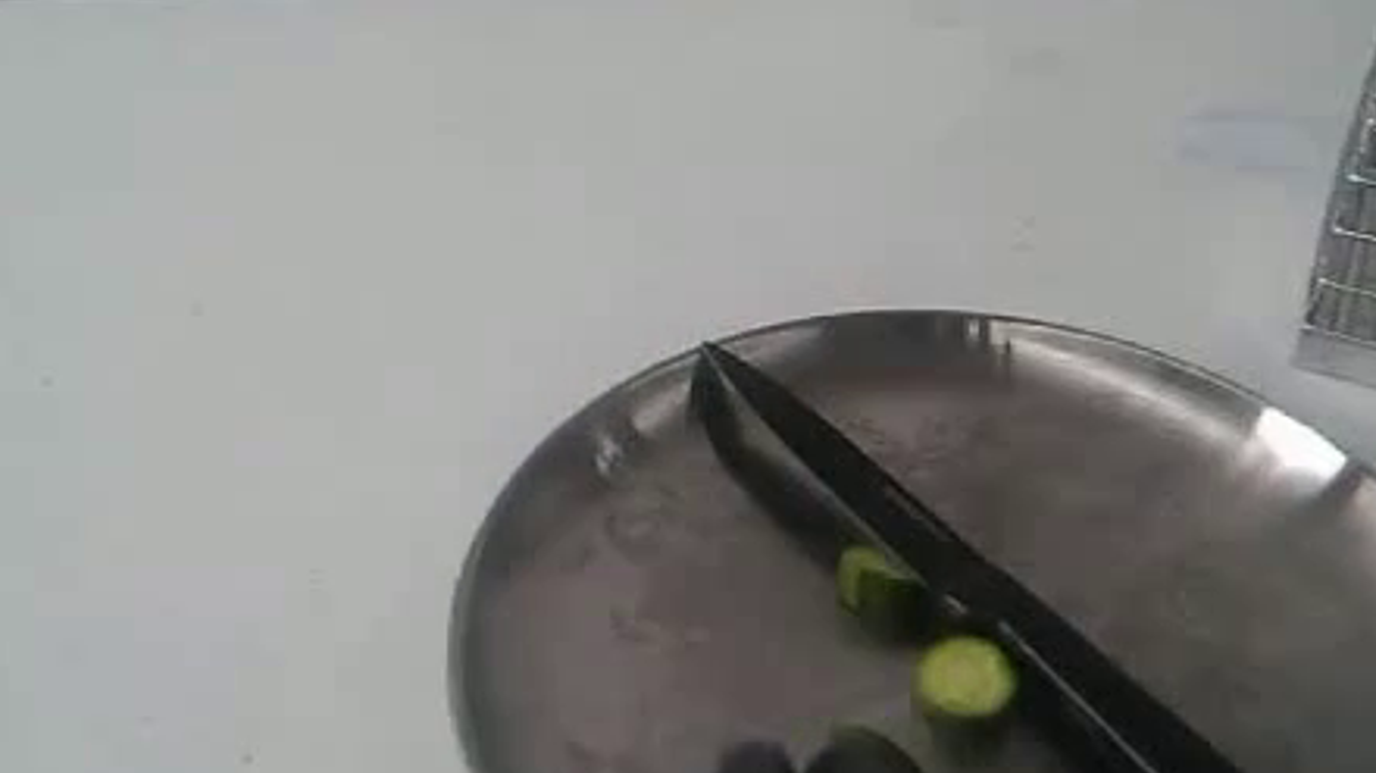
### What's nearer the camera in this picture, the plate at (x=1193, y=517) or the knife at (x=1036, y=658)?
knife

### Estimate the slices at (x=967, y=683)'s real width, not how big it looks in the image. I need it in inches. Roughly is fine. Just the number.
1

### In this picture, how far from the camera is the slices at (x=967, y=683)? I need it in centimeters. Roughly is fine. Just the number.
37

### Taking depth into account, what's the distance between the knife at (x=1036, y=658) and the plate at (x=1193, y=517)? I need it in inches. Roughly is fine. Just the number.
3

